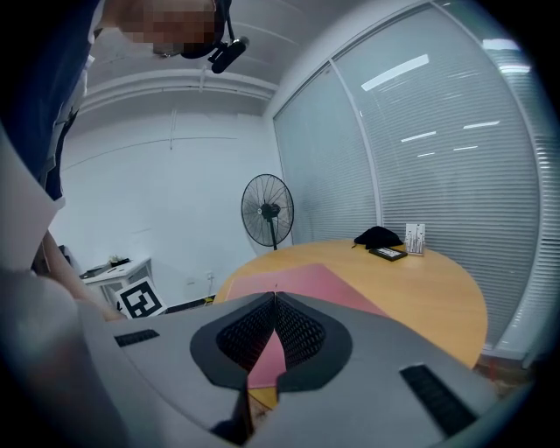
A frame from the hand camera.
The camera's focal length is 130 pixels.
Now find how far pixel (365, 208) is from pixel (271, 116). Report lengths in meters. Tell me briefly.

Straight line: 1.72 m.

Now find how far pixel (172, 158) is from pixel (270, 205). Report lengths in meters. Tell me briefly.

Straight line: 1.29 m.

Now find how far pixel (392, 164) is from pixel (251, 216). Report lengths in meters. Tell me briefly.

Straight line: 1.29 m.

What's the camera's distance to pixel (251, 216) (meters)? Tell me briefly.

Estimated at 1.39 m.

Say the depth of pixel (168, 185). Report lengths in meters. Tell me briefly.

Estimated at 1.20 m.

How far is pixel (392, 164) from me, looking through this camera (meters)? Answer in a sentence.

I'd say 0.64 m.

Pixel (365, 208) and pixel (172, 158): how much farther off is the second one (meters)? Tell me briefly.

About 0.32 m.

